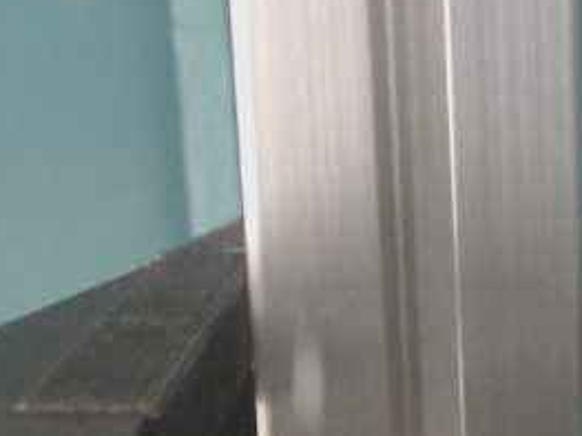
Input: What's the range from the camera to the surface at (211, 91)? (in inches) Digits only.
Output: 13.1
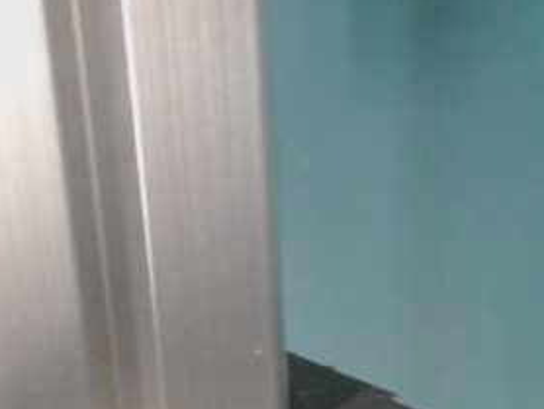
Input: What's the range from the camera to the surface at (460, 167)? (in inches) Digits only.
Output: 15.2
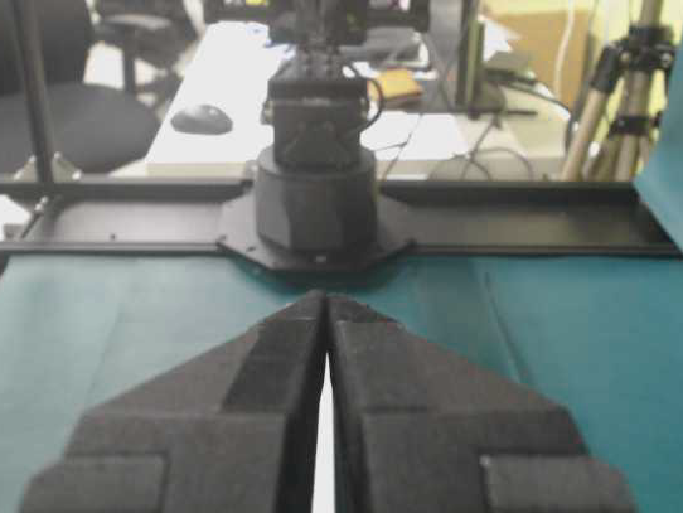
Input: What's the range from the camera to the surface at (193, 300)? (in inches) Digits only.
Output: 24.7
